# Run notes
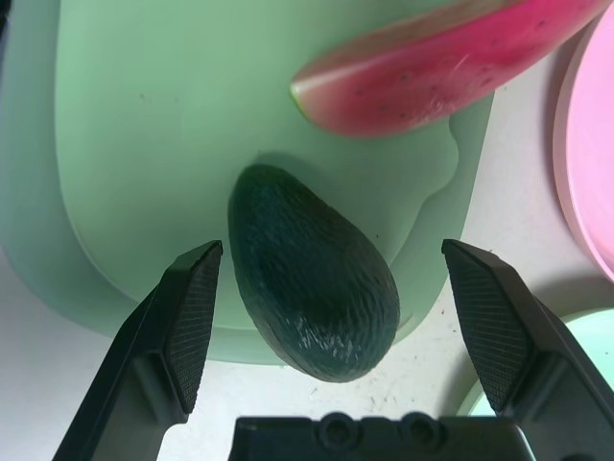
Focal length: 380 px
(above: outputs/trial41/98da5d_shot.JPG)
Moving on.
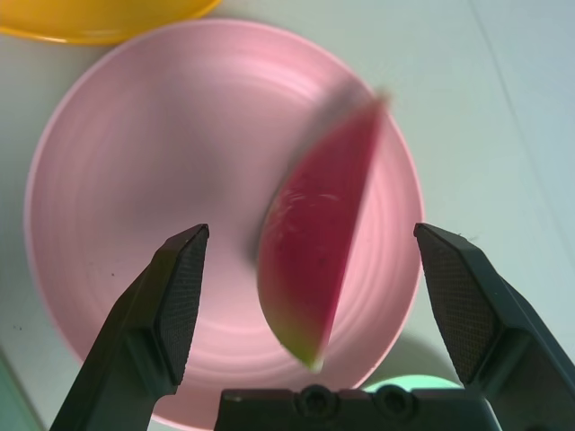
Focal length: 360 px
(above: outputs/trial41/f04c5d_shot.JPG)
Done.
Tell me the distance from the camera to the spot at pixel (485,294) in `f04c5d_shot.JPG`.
The depth of the spot at pixel (485,294) in `f04c5d_shot.JPG` is 8.4 cm.

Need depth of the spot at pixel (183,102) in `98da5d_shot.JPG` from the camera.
The depth of the spot at pixel (183,102) in `98da5d_shot.JPG` is 17.0 cm.

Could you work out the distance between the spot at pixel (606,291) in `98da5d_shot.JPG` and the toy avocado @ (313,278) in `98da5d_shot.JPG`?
The distance of the spot at pixel (606,291) in `98da5d_shot.JPG` from the toy avocado @ (313,278) in `98da5d_shot.JPG` is about 18.9 cm.

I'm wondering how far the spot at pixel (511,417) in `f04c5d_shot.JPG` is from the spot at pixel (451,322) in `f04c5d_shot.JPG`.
From the spot at pixel (451,322) in `f04c5d_shot.JPG` to the spot at pixel (511,417) in `f04c5d_shot.JPG` it is 2.8 cm.

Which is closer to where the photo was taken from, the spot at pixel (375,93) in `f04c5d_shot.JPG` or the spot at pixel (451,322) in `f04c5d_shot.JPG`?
Comparing how far the spot at pixel (375,93) in `f04c5d_shot.JPG` and the spot at pixel (451,322) in `f04c5d_shot.JPG` are from the camera, the nearer is the spot at pixel (451,322) in `f04c5d_shot.JPG`.

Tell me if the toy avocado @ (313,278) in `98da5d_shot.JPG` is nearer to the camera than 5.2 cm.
no

